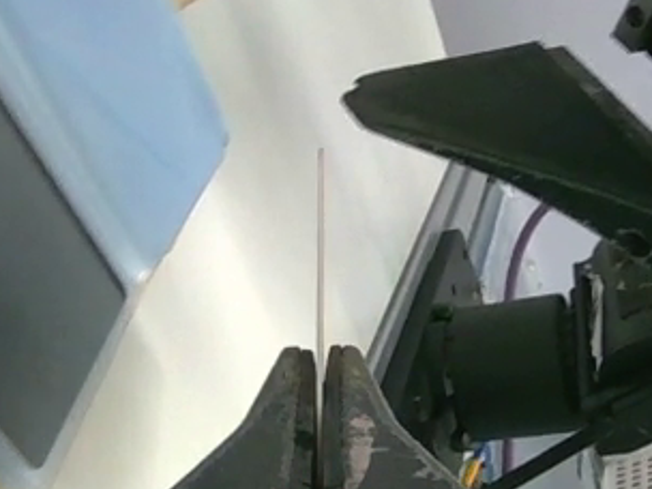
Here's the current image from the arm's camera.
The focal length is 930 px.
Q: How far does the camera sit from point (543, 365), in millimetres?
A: 391
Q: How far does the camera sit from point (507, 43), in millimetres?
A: 664
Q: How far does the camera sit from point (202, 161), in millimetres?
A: 266
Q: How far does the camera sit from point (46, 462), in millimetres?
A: 183
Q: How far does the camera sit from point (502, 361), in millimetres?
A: 398
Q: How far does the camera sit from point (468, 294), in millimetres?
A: 496
